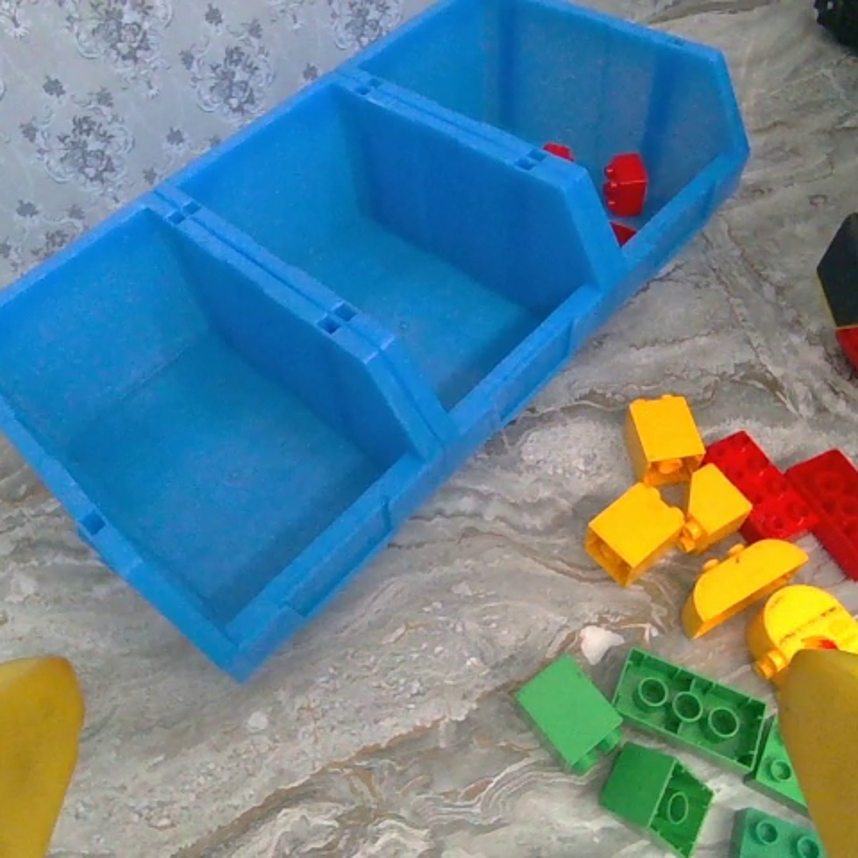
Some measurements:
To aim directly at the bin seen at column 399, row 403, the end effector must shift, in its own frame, down.
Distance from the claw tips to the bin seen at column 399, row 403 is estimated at 0.258 m.
